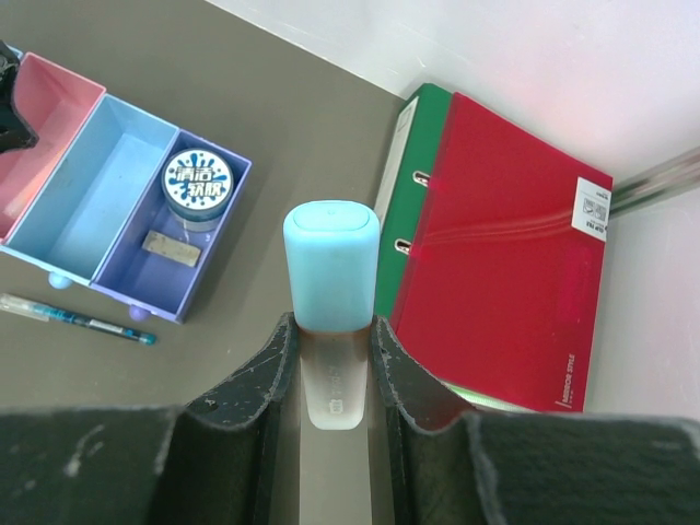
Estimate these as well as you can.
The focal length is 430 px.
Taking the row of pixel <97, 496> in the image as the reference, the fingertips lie above it.
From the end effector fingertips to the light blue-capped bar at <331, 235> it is 5 cm.
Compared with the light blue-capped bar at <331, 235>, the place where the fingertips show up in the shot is lower.
